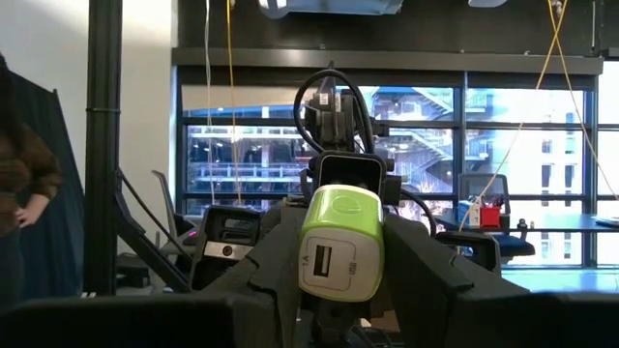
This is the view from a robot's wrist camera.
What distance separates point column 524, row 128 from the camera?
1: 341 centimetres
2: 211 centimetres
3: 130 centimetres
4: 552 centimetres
1: 341 centimetres
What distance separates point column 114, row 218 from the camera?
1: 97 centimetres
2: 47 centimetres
2: 47 centimetres
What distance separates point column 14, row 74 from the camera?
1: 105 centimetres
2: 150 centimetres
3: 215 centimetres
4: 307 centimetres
3: 215 centimetres
